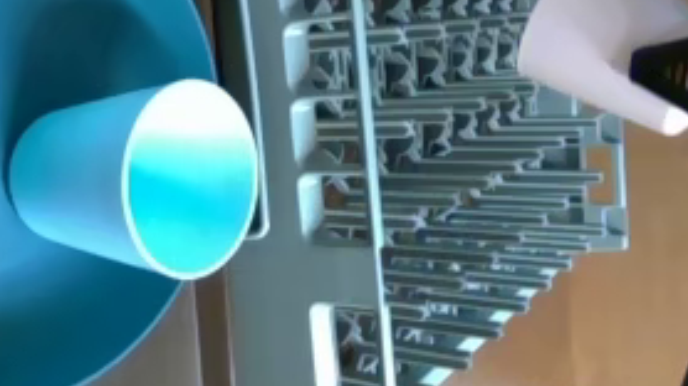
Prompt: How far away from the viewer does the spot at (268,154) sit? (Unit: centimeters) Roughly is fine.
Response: about 42 centimeters

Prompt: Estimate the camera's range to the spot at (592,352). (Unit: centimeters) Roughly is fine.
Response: about 100 centimeters

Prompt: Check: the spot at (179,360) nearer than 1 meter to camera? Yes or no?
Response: yes

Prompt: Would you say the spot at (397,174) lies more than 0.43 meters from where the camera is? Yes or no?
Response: yes

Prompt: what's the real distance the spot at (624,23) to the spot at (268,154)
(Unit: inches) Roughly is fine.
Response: about 7 inches

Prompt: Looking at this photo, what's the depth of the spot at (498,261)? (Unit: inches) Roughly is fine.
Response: about 28 inches

